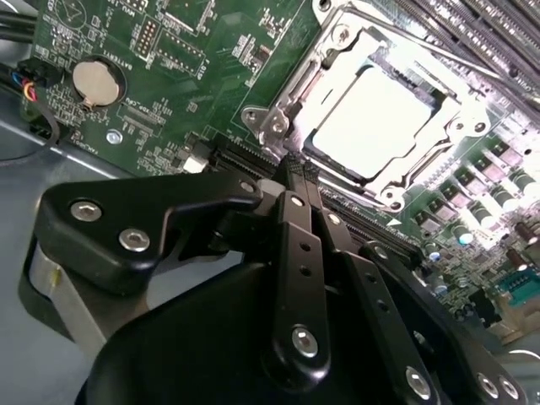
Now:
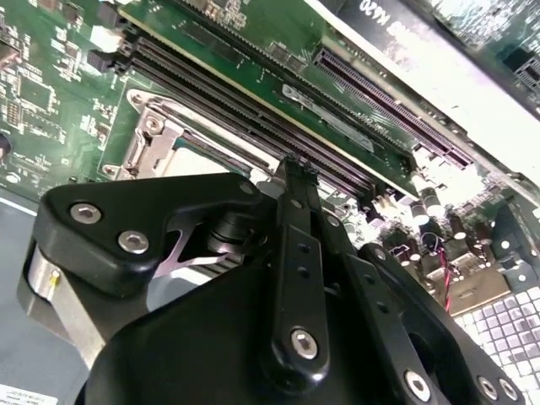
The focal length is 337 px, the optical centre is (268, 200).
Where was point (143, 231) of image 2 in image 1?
on the gripper
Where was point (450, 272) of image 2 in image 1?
out of view
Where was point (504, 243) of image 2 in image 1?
out of view
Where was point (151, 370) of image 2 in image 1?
on the gripper
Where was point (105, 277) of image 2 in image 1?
on the gripper
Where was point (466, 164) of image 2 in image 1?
out of view
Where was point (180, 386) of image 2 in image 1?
on the gripper
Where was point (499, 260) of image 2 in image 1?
out of view
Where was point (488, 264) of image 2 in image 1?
out of view
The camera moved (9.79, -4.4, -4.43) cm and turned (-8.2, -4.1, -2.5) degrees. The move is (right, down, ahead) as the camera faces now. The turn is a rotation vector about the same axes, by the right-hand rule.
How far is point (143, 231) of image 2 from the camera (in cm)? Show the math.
Match in image 1: it moves with the camera, so can't triangulate
Depth by eye ≈ 7.6 cm
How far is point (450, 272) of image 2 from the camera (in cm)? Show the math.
Match in image 1: out of view, so can't triangulate
Depth by eye ≈ 20.1 cm
